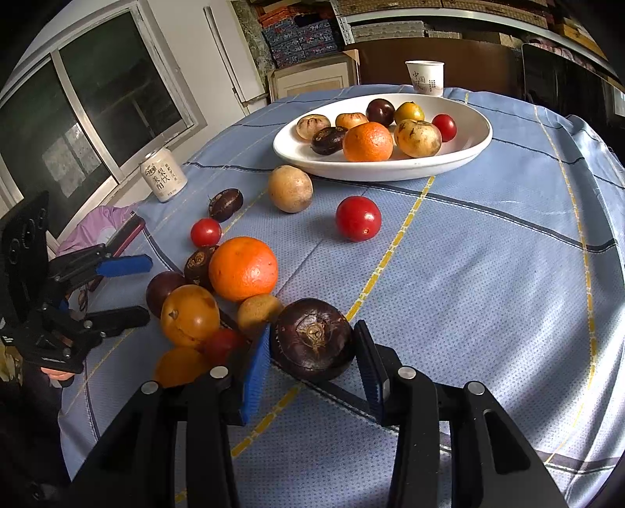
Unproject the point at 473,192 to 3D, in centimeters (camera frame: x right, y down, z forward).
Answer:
(13.7, -6.4, 16.7)

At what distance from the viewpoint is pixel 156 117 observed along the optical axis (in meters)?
0.975

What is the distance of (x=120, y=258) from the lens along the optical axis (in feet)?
0.552

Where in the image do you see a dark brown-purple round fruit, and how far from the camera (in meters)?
(313,340), 0.108 meters

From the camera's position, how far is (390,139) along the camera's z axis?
181 millimetres

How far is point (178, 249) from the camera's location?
240 millimetres

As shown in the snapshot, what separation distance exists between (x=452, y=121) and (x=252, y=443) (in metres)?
0.323

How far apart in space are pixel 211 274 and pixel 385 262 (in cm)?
11.3

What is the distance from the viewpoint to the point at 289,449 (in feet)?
0.312

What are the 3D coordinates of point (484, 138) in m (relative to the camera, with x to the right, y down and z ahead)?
(0.156, -0.117, 0.156)

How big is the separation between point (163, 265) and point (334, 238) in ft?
0.629

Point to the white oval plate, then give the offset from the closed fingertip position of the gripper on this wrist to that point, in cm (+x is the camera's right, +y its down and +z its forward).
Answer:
(469, 152), offset (12.2, -12.7, 1.6)

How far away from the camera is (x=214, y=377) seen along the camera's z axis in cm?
7.3

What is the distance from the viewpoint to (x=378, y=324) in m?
0.129

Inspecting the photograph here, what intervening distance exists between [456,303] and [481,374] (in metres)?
0.044

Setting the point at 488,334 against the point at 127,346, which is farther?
the point at 127,346

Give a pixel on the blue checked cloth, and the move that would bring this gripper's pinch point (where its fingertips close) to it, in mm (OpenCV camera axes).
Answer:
[487, 253], offset (115, -45, 1)

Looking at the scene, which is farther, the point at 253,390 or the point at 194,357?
the point at 194,357

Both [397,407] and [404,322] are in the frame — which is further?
[404,322]

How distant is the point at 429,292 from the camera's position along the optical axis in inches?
5.10
